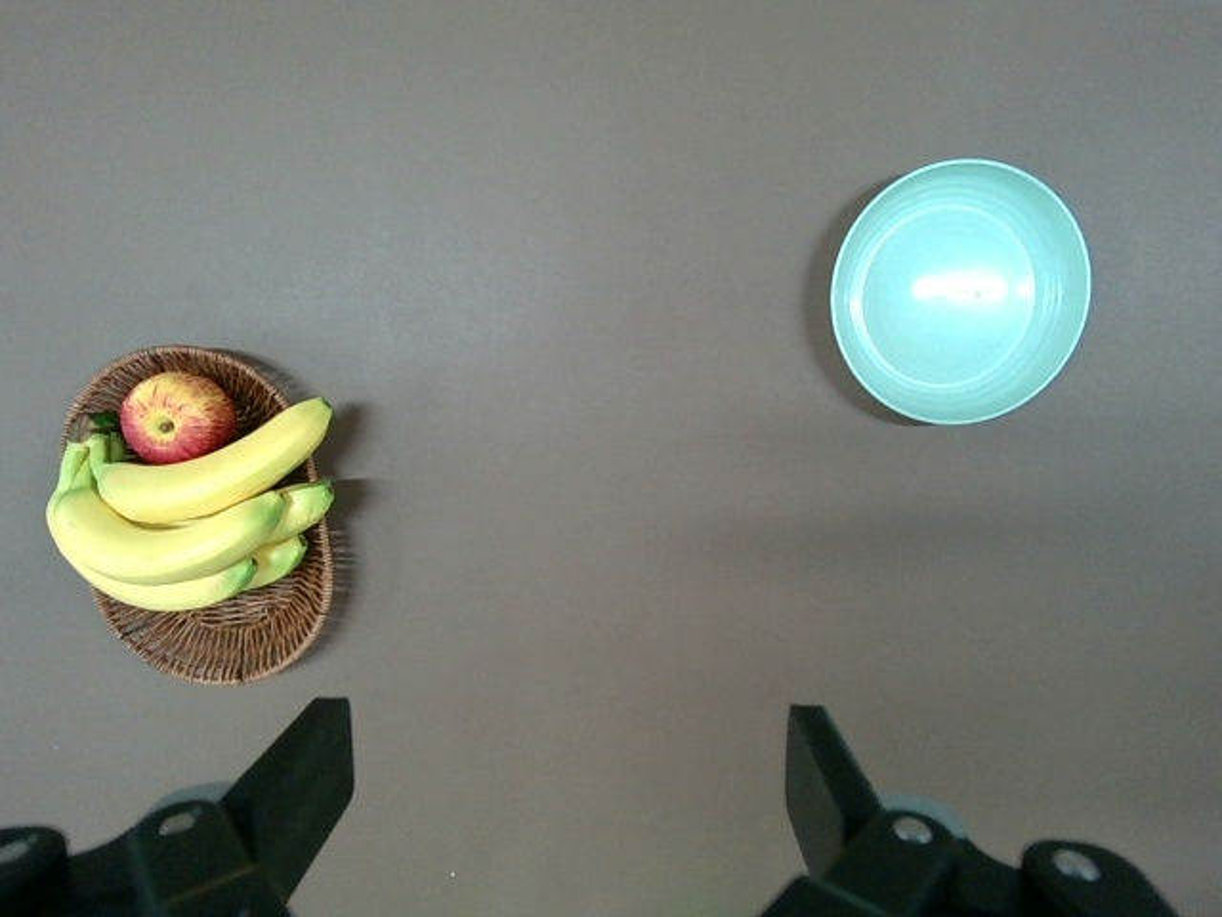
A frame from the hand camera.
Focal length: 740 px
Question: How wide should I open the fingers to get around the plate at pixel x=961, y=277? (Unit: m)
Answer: 0.195 meters.

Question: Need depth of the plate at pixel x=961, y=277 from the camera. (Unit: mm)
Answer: 578 millimeters.

